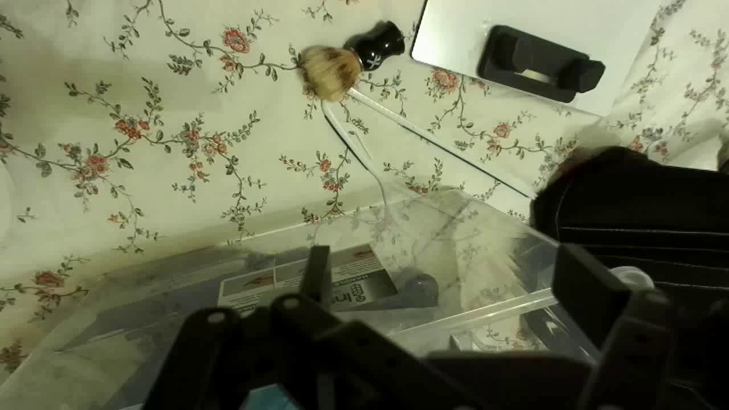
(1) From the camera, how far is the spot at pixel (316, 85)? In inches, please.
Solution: 17.1
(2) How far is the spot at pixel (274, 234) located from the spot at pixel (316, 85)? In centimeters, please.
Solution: 19.1
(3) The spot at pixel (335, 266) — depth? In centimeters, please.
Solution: 41.1
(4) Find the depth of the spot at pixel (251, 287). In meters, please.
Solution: 0.399
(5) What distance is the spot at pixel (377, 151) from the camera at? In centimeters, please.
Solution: 51.5
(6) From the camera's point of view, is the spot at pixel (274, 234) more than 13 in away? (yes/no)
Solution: Yes
